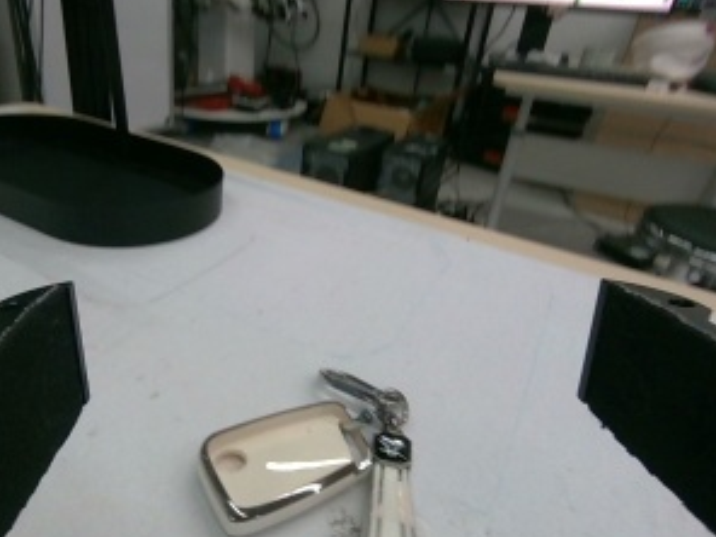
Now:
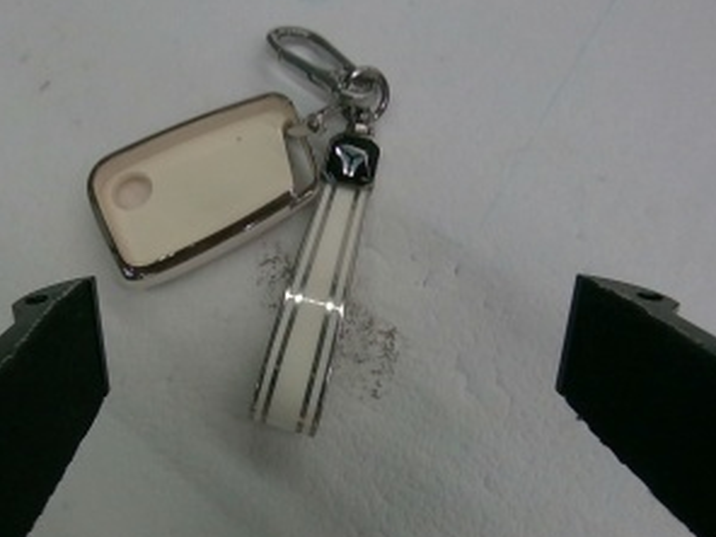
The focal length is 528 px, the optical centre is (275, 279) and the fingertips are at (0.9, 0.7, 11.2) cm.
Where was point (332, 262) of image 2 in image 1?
[393, 517]
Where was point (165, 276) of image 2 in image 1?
[260, 524]
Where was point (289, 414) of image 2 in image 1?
out of view
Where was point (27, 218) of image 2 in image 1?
[135, 484]
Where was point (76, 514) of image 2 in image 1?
out of view
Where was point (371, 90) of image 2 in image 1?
[397, 403]
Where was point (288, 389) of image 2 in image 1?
out of view
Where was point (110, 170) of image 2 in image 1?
[217, 442]
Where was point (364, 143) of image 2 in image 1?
[398, 437]
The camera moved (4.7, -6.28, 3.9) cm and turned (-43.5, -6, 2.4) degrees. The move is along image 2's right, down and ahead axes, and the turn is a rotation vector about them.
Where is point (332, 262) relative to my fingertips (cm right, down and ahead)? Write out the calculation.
Same point in image 1: (393, 517)
Lens distortion: small
Corrected for the turn = (393, 517) rotated by (43.5, 6, -2.4) degrees = (452, 89)
Disparity in y = 89 - 262 = -173 px
Pixels from centre = 89 - 279 = -190 px
Depth = (focal length * move down - pixels from centre * move ahead) / disparity = (528 * (-6.28) - (-190) * 3.9) / (-173) = (-3315.84 - (-741)) / (-173) = -2574.84 / (-173) = 14.9 cm
Right of the camera = (x - centre x) * depth / focal length = (332 - 275) * 14.9 / 528 = 1.6 cm
Down from the camera = (y - centre y) * depth / focal length = (262 - 279) * 14.9 / 528 = -0.5 cm
Offset = (right, down, depth) - fingertips = (1.6, -0.5, 14.9) - (0.9, 0.7, 11.2) = (0.7, -1.2, 3.7) cm
Would the fingertips close on that exact spot? no
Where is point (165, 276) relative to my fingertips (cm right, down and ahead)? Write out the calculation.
Same point in image 1: (260, 524)
Lens distortion: small
Corrected for the turn = (260, 524) rotated by (43.5, 6, -2.4) degrees = (319, 100)
Disparity in y = 100 - 276 = -176 px
Pixels from centre = 100 - 279 = -179 px
Depth = (focal length * move down - pixels from centre * move ahead) / disparity = (528 * (-6.28) - (-179) * 3.9) / (-176) = (-3315.84 - (-698.1)) / (-176) = -2617.74 / (-176) = 14.9 cm
Right of the camera = (x - centre x) * depth / focal length = (165 - 275) * 14.9 / 528 = -3.1 cm
Down from the camera = (y - centre y) * depth / focal length = (276 - 279) * 14.9 / 528 = -0.1 cm
Offset = (right, down, depth) - fingertips = (-3.1, -0.1, 14.9) - (0.9, 0.7, 11.2) = (-4.0, -0.8, 3.7) cm
Would the fingertips close on that exact spot? no
